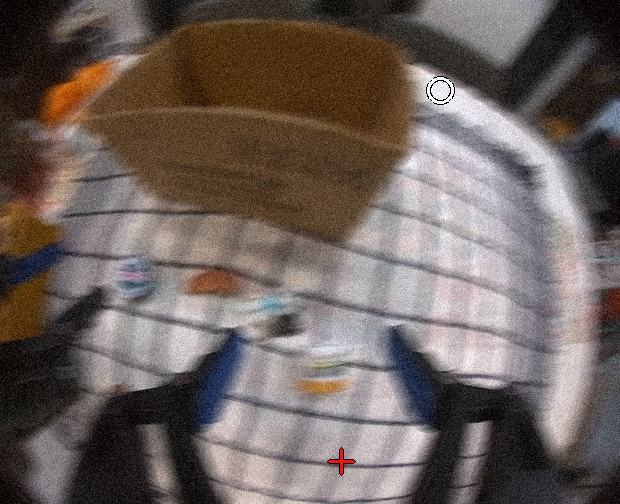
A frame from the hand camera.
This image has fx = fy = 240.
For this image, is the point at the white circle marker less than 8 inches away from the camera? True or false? false
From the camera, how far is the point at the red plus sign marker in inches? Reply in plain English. About 7.4 inches from the camera.
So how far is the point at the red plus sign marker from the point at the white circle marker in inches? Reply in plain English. roughly 25.4 inches
